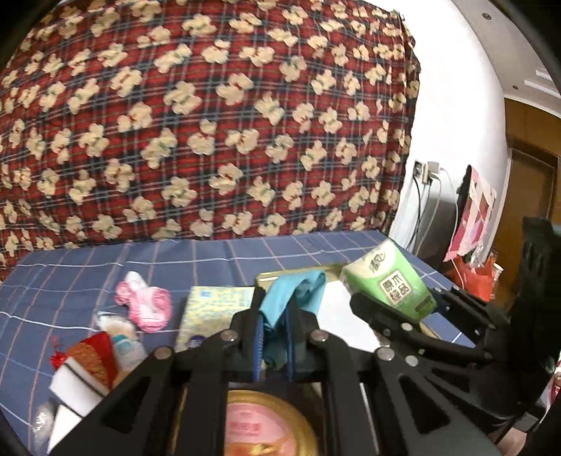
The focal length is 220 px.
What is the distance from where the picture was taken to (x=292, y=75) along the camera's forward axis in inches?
15.49

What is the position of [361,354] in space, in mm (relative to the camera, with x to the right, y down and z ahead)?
(34, 44, 69)

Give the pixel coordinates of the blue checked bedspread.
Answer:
(70, 273)

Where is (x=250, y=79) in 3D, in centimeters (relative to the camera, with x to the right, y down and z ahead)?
(-5.2, -34.2, 36.1)

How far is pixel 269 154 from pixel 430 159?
0.765 metres

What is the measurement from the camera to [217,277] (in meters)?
0.385

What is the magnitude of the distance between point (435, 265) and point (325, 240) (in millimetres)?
698

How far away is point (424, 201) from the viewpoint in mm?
787

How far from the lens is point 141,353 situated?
17.7cm

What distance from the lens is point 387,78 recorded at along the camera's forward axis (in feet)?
1.557

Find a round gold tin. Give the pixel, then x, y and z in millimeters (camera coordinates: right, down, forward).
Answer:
[259, 424], at (-12, 144, 121)

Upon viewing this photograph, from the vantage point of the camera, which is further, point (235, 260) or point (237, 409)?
point (235, 260)

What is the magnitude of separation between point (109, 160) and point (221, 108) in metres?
0.259

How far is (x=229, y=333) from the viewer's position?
7.9 cm

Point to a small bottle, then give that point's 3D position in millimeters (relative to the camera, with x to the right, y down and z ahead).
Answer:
[126,350], at (-157, 118, 164)

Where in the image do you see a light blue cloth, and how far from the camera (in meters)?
[298,284], 0.107 meters

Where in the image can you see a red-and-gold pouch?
(91, 357)

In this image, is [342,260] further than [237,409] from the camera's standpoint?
Yes

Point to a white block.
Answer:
[73, 386]

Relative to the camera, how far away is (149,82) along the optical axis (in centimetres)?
28.6

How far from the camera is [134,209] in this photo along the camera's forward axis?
0.399 meters

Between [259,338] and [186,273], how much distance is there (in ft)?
1.126

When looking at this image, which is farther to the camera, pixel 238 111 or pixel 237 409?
pixel 238 111
